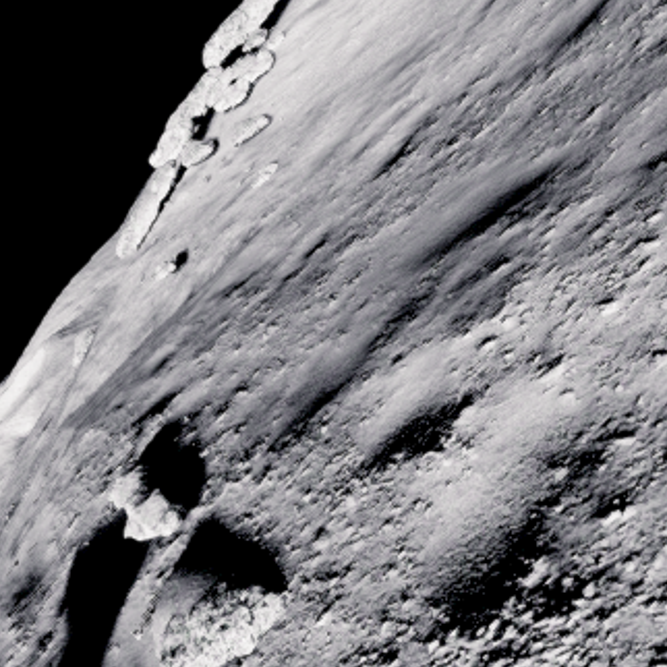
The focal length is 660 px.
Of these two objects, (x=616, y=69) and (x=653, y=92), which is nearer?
(x=653, y=92)

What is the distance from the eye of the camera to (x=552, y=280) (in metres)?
3.38

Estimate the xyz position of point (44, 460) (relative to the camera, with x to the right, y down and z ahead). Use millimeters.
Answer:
(-5386, 2424, 12329)

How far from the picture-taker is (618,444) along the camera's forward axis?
239cm

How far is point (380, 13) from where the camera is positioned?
1291 cm

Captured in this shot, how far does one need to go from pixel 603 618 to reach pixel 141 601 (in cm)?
326

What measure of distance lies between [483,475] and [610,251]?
1.26 meters

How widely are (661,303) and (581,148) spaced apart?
1.95 metres

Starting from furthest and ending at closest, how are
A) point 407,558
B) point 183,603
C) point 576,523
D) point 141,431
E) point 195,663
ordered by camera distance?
point 141,431
point 183,603
point 195,663
point 407,558
point 576,523

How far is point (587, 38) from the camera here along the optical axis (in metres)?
5.71

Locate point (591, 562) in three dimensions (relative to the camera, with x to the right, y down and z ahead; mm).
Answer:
(874, 778, 2141)

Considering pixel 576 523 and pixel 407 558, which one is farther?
pixel 407 558

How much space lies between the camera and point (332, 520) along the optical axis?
11.1ft

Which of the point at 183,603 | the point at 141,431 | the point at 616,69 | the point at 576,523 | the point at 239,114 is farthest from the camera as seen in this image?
the point at 239,114

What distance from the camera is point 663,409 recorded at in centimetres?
235

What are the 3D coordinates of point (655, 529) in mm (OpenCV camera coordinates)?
(1046, 638, 2059)

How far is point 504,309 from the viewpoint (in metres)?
3.51

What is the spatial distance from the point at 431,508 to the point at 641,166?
7.07 ft

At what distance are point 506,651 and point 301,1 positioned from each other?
57.6ft

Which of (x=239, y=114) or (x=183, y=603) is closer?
(x=183, y=603)

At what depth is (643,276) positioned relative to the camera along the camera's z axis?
291cm

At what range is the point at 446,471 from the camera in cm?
299

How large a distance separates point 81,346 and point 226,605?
30.6 metres
